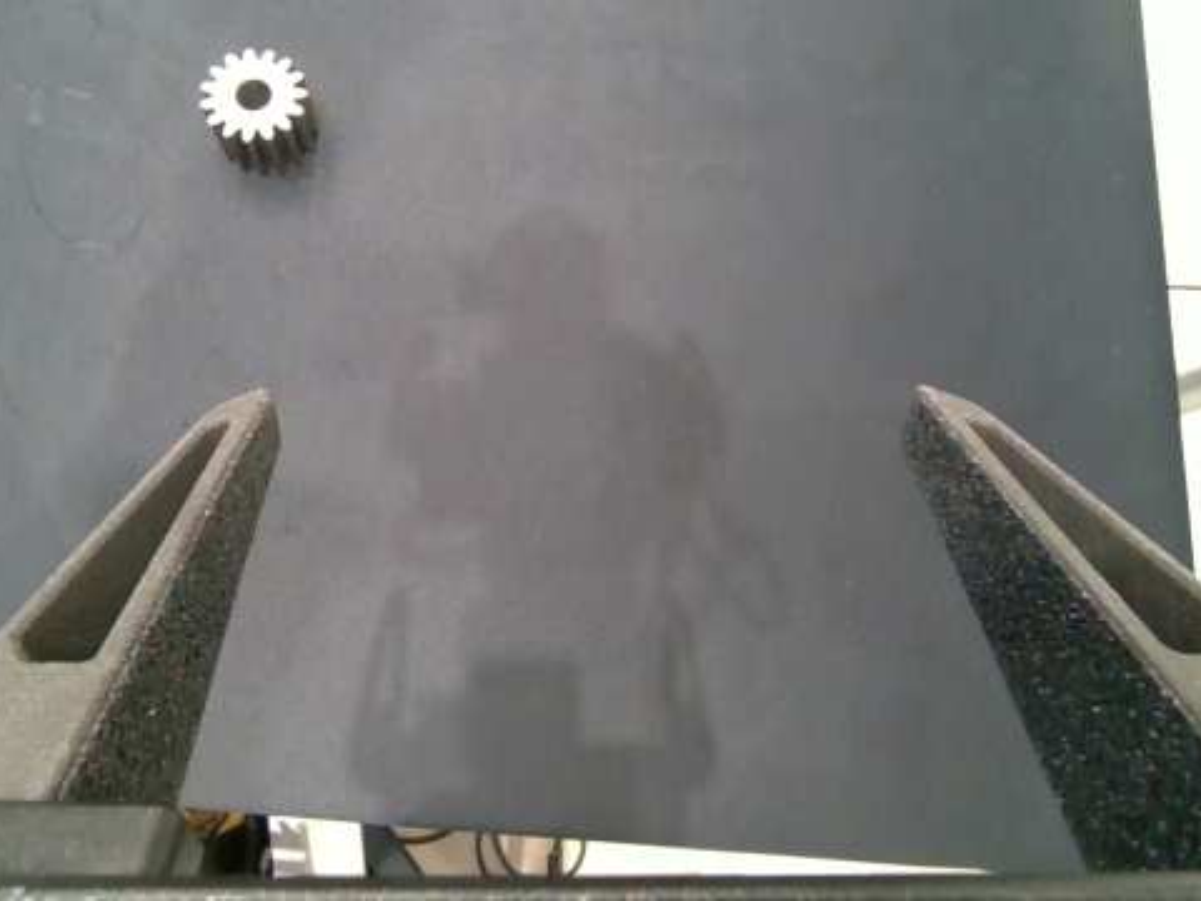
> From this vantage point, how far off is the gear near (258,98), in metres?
0.331
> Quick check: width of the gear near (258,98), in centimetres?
4.0
